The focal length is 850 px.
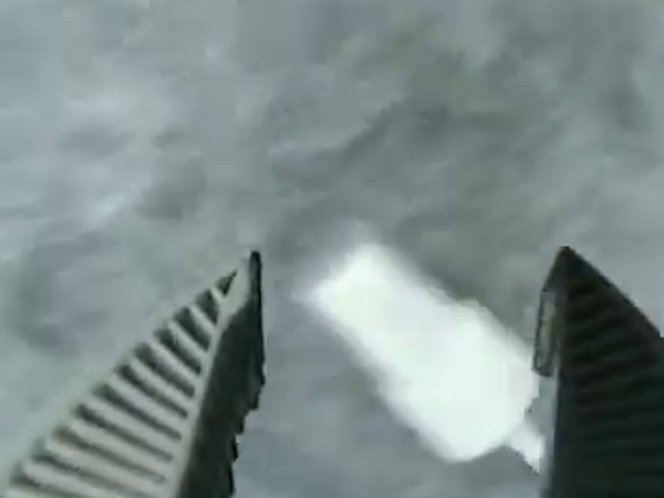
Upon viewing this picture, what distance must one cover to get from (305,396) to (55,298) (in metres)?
0.047

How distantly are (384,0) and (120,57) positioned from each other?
44 millimetres

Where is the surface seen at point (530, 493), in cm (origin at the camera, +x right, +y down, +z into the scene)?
(3.8, 4.6, 16.4)

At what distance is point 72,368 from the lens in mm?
152

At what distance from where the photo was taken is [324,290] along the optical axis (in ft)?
0.492

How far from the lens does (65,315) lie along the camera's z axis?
0.148 meters

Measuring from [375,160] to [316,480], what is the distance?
0.197 feet

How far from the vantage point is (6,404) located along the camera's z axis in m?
0.153

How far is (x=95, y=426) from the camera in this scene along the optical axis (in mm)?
98

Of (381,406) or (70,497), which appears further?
(381,406)

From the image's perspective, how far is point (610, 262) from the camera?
0.500 feet

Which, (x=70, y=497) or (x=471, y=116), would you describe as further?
(x=471, y=116)

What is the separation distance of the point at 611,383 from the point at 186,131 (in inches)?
3.06

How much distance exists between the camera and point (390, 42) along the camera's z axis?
0.139 m

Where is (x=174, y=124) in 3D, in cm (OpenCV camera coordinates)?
(-2.6, -2.1, 14.1)

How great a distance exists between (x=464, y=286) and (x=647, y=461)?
63 mm

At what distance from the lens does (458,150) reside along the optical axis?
145 millimetres

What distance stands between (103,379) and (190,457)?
18mm

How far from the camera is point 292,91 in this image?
0.460 feet

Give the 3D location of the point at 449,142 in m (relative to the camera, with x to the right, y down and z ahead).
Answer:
(0.020, -0.018, 0.145)
